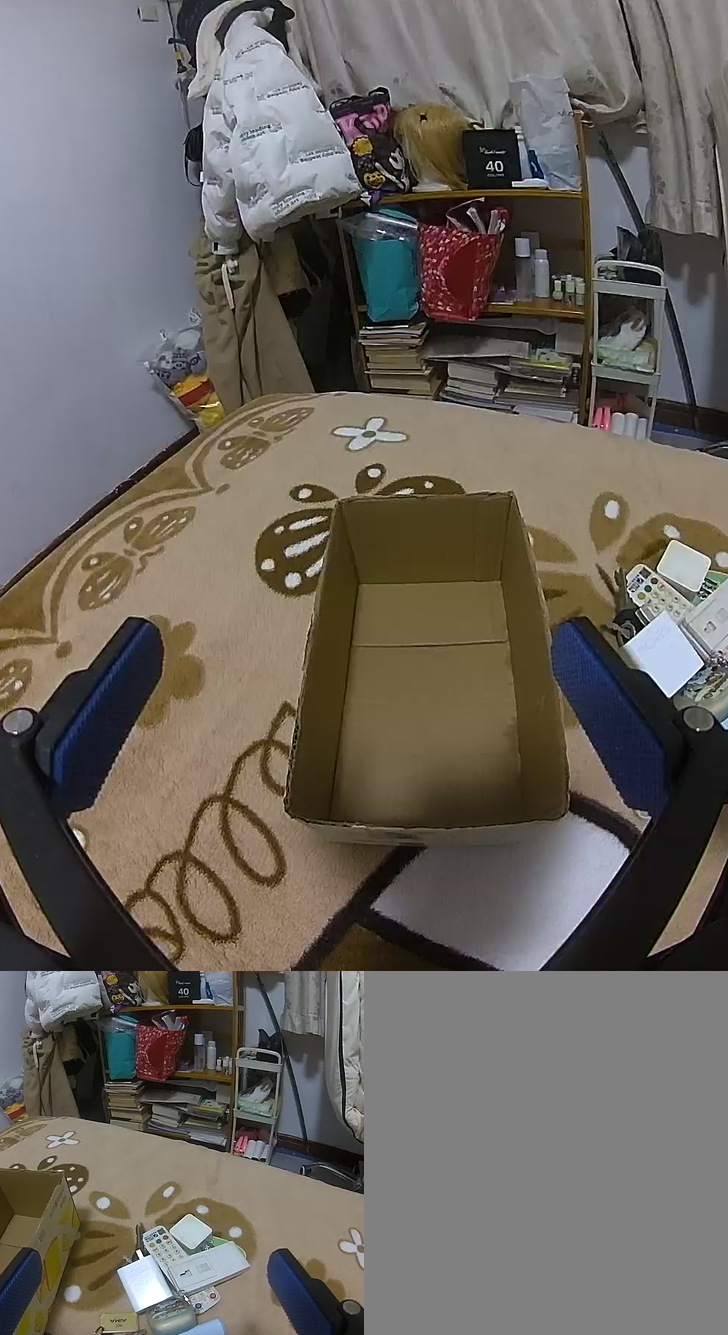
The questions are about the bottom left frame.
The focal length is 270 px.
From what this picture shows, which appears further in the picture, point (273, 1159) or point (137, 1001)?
point (273, 1159)

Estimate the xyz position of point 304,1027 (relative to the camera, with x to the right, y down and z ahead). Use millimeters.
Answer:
(541, -547, 984)

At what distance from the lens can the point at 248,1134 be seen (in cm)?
128.8

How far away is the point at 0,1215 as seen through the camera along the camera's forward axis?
0.36 m

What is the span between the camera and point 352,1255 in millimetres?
345

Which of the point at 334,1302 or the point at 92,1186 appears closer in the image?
the point at 334,1302

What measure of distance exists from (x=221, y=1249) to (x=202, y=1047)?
1037 millimetres

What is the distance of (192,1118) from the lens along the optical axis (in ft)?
4.31

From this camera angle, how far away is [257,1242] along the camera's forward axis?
37.6 centimetres

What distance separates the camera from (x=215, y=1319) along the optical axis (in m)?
0.26

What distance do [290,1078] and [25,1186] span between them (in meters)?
1.27

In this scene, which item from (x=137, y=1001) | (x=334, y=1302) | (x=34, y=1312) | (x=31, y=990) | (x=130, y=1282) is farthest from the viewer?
(x=137, y=1001)

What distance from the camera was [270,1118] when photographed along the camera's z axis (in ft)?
3.56

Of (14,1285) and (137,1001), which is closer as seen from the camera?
(14,1285)

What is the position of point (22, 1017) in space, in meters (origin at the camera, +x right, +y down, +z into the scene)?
(-0.943, -0.857, 1.266)

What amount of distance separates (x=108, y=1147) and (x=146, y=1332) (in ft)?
1.43

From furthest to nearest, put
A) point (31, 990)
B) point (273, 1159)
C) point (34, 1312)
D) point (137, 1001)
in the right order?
1. point (273, 1159)
2. point (137, 1001)
3. point (31, 990)
4. point (34, 1312)

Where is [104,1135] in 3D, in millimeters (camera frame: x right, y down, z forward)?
(-199, -47, 663)

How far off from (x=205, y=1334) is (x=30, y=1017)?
4.418 feet

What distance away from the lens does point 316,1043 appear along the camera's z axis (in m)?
1.11

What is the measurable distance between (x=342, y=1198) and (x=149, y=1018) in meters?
1.02

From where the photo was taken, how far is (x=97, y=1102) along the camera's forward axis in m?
1.45

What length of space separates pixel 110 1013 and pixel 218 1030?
0.53 m
